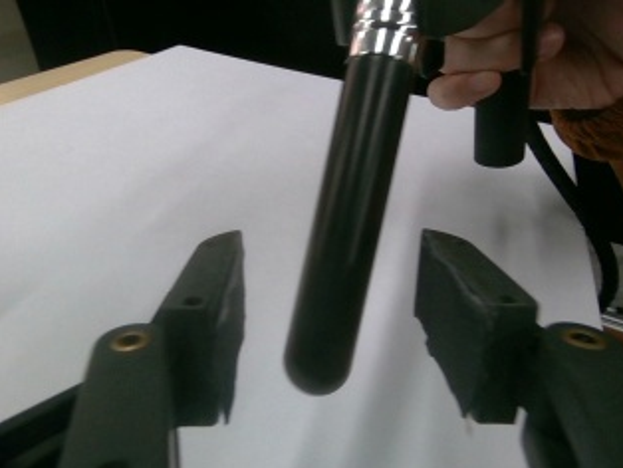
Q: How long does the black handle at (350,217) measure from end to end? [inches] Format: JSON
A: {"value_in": 3}
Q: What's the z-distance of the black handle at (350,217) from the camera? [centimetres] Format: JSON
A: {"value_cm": 9}
